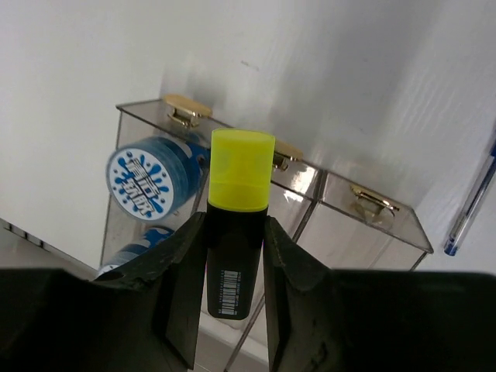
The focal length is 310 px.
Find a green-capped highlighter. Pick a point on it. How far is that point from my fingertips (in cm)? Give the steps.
Where the fingertips would meet: at (235, 222), depth ≈ 14.9 cm
Green-capped highlighter: at (242, 155), depth ≈ 12.5 cm
Forward = object depth - fingertip depth = 12.5 - 14.9 = -2.4 cm
Right of the fingertips ≈ 0.4 cm
Down from the fingertips ≈ -3.0 cm
Distance = √(forward² + right² + down²) = √((-2.4)² + 0.4² + (-3.0)²) = 3.9 cm
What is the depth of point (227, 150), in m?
0.13
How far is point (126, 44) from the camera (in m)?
0.27
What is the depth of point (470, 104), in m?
0.21
